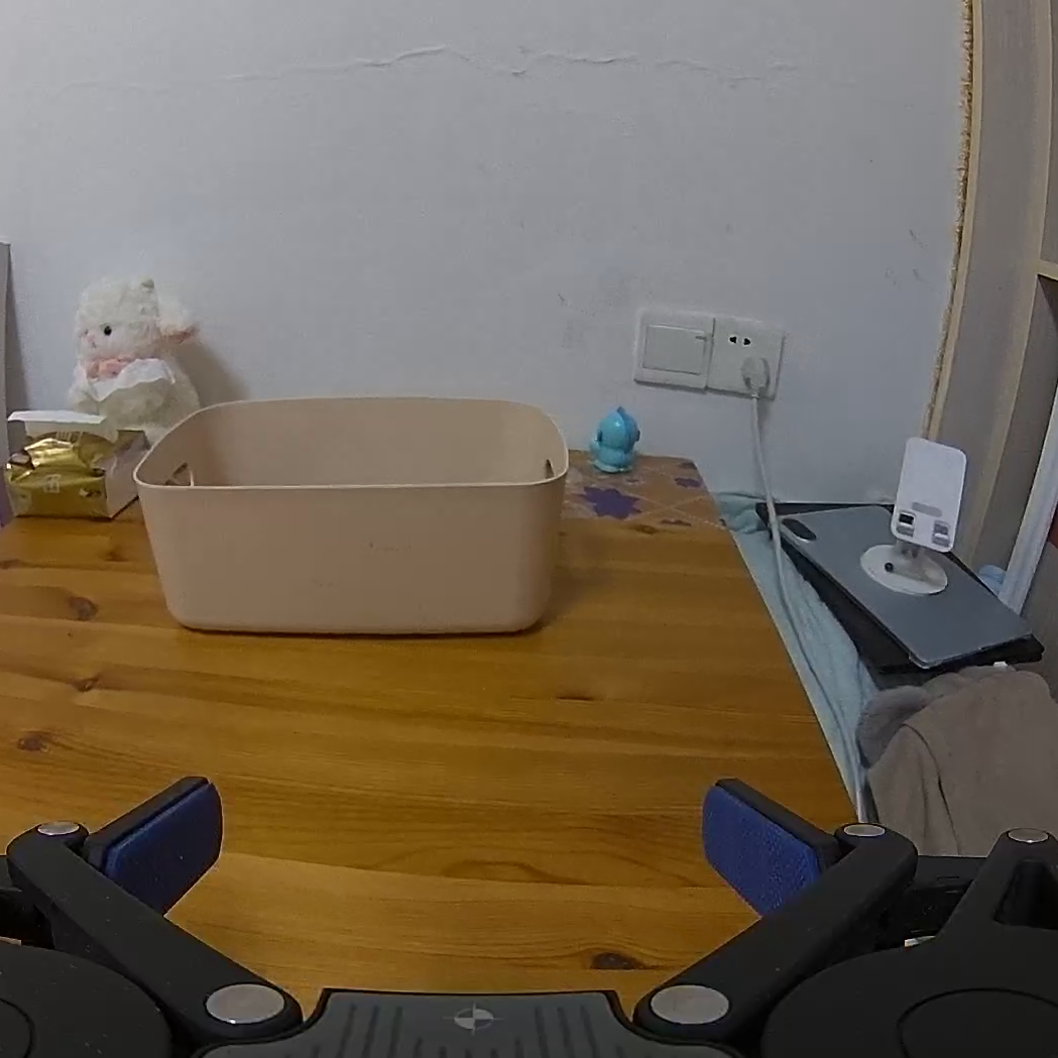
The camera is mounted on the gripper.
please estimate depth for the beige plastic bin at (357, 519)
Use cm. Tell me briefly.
The depth of the beige plastic bin at (357, 519) is 46.1cm.
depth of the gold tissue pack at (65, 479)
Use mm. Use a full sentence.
Seen from the camera, the gold tissue pack at (65, 479) lies at a depth of 675mm.
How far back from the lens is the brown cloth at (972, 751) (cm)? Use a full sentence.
The distance between the lens and the brown cloth at (972, 751) is 53.8cm.
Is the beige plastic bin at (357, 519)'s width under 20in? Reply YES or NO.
YES
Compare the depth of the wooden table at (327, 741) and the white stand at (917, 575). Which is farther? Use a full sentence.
When the wooden table at (327, 741) and the white stand at (917, 575) are compared by camera distance, the farther is the white stand.
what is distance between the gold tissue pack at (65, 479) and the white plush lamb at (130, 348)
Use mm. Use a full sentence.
From the gold tissue pack at (65, 479) to the white plush lamb at (130, 348) it is 170mm.
